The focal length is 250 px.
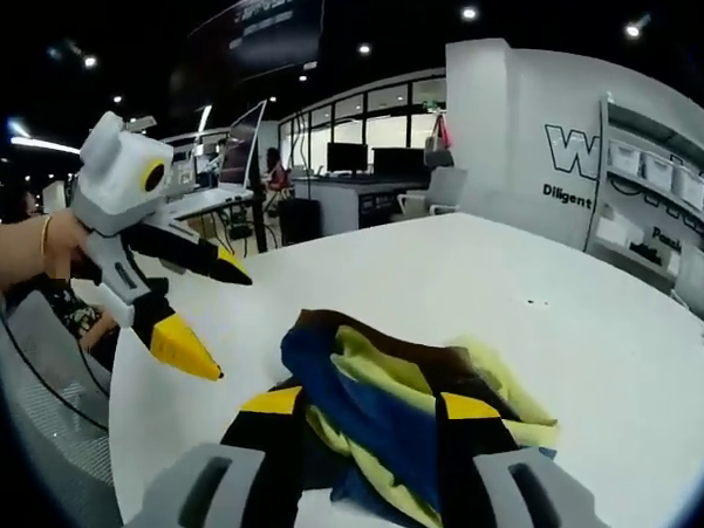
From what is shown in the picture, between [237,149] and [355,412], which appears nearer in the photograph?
[355,412]

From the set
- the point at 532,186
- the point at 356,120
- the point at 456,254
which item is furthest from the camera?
the point at 356,120

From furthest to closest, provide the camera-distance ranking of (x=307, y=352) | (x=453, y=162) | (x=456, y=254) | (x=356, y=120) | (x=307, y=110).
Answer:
(x=307, y=110) → (x=356, y=120) → (x=453, y=162) → (x=456, y=254) → (x=307, y=352)

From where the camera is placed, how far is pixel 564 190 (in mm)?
1638

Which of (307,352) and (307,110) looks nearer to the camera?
(307,352)

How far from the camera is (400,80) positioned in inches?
121.25

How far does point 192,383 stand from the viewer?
0.654 ft

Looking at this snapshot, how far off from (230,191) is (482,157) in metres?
2.332

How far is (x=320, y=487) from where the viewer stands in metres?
0.118

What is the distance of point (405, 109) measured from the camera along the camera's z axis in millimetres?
3256

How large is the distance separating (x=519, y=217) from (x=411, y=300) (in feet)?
2.810

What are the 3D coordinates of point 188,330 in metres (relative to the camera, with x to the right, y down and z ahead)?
(-0.100, 0.038, 0.122)

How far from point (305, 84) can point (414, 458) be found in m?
5.365

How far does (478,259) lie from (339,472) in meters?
0.496

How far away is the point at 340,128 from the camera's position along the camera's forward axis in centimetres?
442.0

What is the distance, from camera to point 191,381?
202 millimetres

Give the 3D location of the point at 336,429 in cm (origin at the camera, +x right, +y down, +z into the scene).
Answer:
(-1.2, 11.4, 14.3)

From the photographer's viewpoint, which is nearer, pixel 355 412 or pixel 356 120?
pixel 355 412

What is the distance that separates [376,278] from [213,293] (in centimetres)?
28.5

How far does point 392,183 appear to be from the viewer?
227.3cm

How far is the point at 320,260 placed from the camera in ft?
1.613

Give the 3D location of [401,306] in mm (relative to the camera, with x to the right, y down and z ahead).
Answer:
(69, 59, 336)

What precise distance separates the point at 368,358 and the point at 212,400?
0.524 ft
